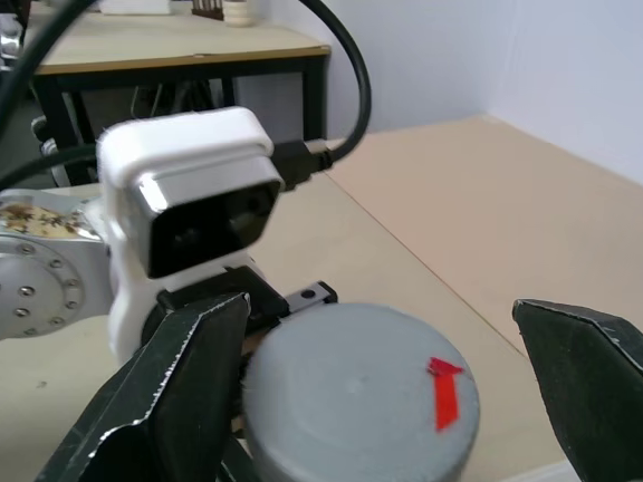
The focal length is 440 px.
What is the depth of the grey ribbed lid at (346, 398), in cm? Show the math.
Actual span ≈ 4.7 cm
Opposite edges: (245, 376), (478, 427)
Span in pixels = sqrt((478 - 245)^2 + (427 - 376)^2) = 239 px
Distance = focal length * actual span / span in pixels = 440 * 4.7 / 239 = 8.7 cm
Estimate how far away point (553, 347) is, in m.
0.085
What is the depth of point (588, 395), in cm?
7.4
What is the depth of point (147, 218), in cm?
11.1
